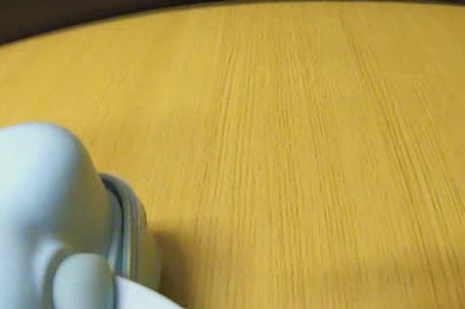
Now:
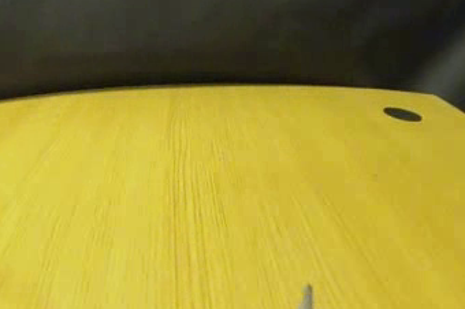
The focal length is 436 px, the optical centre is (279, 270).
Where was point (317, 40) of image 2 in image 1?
out of view
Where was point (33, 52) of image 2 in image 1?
out of view
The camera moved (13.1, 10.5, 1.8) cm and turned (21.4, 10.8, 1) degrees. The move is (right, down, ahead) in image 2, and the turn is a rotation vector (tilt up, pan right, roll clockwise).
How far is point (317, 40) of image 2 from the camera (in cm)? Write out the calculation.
In image 1: out of view, so can't triangulate
Depth by eye ~ 57.3 cm
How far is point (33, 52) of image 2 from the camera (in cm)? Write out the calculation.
In image 1: out of view, so can't triangulate
Depth by eye ~ 49.1 cm
